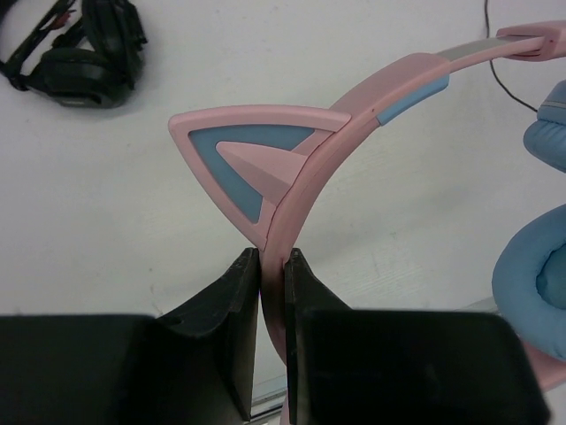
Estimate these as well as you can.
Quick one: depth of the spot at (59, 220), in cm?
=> 40.7 cm
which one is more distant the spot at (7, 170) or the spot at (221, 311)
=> The spot at (7, 170)
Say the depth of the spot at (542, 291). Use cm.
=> 16.5 cm
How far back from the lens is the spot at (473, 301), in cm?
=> 43.5 cm
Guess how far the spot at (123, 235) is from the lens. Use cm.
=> 41.1 cm
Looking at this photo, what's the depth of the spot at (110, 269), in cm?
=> 40.8 cm
